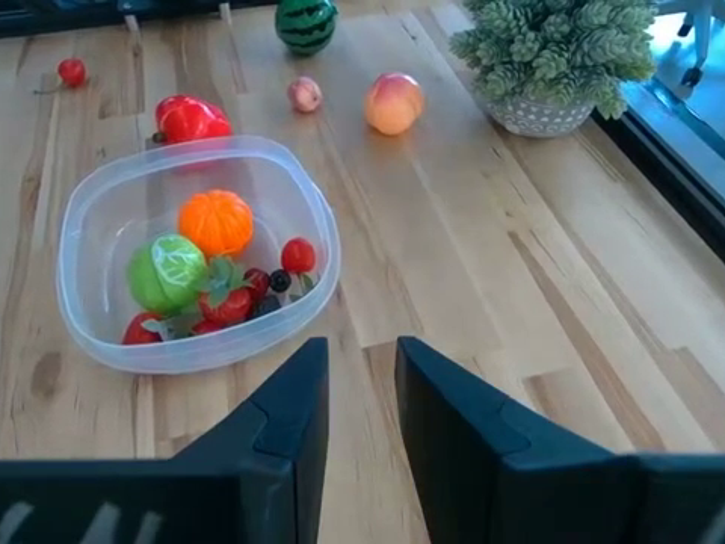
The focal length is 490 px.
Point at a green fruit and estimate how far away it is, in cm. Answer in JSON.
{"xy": [166, 266], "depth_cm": 29.4}
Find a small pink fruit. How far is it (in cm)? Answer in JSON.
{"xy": [304, 91], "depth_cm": 45.3}
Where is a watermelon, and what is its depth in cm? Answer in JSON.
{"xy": [304, 29], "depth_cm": 49.4}
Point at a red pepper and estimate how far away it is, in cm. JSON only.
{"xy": [189, 120], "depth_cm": 38.9}
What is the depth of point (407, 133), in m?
0.45
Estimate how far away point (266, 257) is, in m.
0.36
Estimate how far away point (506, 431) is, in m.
0.07
